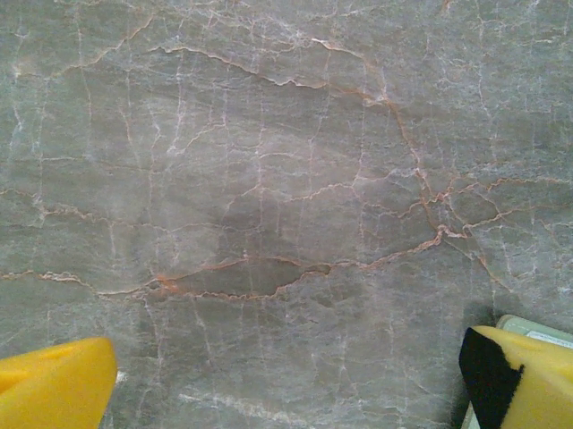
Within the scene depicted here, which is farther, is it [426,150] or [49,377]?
[426,150]

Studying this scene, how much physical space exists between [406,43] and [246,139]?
8.6 centimetres

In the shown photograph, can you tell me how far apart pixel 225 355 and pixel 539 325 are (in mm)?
139

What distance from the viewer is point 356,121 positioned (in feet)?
0.52

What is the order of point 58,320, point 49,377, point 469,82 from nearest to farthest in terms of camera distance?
point 49,377 < point 58,320 < point 469,82

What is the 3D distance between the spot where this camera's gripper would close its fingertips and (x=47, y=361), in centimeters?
5.5

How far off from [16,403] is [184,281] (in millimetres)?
86

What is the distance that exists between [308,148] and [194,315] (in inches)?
3.41

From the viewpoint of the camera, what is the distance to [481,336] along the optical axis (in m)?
0.08

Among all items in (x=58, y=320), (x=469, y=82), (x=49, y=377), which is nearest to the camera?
(x=49, y=377)

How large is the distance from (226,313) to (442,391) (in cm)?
10.4

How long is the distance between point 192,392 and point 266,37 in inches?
6.16

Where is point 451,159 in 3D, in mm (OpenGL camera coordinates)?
(78, 26, -161)

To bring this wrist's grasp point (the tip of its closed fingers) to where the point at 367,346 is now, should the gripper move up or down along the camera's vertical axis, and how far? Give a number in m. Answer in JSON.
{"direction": "down", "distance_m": 0.023}

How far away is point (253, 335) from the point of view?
0.493 ft

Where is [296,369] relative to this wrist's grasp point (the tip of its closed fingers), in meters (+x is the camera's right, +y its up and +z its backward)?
(0.005, -0.032, -0.058)

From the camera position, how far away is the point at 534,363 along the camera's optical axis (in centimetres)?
6.9

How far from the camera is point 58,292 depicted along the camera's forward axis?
0.14 metres

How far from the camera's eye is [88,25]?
14.6cm

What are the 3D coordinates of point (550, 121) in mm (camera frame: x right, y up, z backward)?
(128, 45, -167)

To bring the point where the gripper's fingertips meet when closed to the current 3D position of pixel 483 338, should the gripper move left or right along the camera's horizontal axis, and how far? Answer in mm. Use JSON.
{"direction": "right", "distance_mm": 47}

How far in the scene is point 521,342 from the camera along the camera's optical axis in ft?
0.26

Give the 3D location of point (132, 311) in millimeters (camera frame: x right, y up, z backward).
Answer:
(-62, -40, -145)

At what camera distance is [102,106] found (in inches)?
5.75

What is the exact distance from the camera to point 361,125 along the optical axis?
0.516 feet

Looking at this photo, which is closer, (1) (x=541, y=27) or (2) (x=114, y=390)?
(2) (x=114, y=390)
